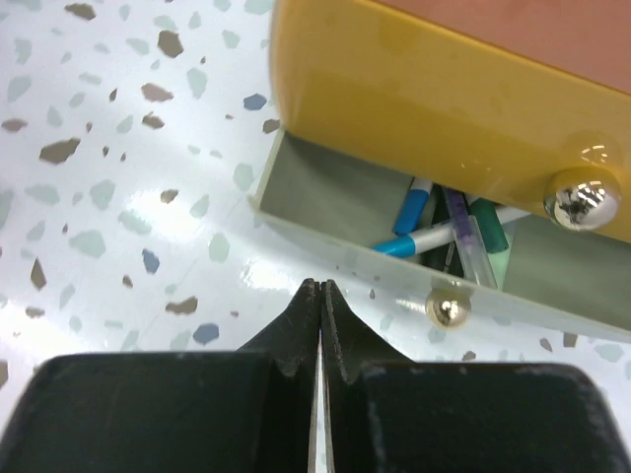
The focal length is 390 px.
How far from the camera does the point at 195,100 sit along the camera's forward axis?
262 mm

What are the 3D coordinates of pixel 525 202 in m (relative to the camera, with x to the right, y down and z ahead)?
(0.084, -0.017, 0.160)

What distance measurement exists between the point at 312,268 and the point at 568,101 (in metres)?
0.174

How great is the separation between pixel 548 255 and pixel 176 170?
241 mm

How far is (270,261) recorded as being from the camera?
25.1cm

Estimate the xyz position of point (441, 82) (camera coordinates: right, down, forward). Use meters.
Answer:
(0.035, -0.047, 0.114)

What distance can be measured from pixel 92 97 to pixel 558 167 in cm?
27.1

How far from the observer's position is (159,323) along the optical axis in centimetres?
23.6

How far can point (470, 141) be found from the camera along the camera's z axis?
0.134 metres

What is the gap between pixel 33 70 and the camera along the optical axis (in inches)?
9.84

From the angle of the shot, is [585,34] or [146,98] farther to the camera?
[146,98]

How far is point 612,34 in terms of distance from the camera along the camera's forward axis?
9.2cm

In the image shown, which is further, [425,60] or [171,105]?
[171,105]

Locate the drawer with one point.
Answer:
(325, 187)

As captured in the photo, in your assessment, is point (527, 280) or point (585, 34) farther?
point (527, 280)

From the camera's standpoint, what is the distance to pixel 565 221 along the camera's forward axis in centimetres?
13.3

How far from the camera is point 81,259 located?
23.5 centimetres
